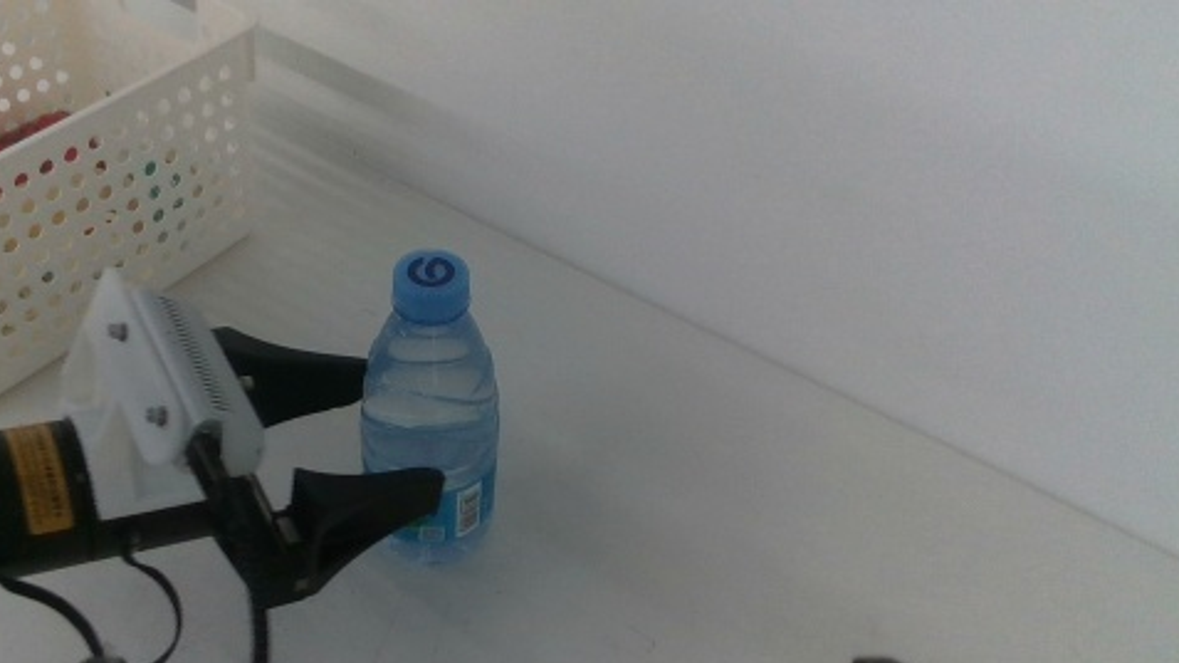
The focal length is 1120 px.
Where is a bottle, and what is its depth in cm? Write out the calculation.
Location: (433, 406)
Edge pixels: (362, 405), (498, 405)
Span in the image = 498 − 362 = 136 px
Actual span ≈ 6.0 cm
Depth = focal length × actual span ÷ span in the image = 1120 × 6.0 ÷ 136 = 49.4 cm
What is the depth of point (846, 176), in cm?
56.3
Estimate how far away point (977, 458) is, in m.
0.624
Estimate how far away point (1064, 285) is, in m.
0.523
